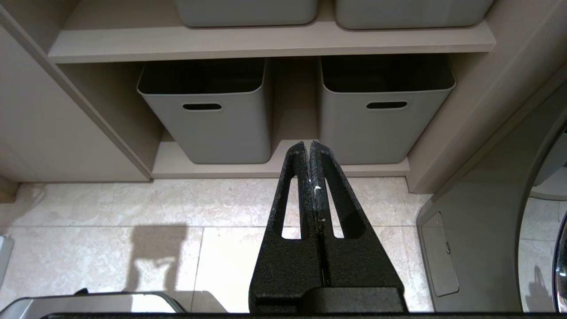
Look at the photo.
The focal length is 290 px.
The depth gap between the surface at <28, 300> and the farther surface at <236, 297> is 22 centimetres.
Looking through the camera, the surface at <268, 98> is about 64 centimetres away.
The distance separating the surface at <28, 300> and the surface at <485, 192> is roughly 75 centimetres.
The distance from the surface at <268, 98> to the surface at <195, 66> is 31 centimetres.
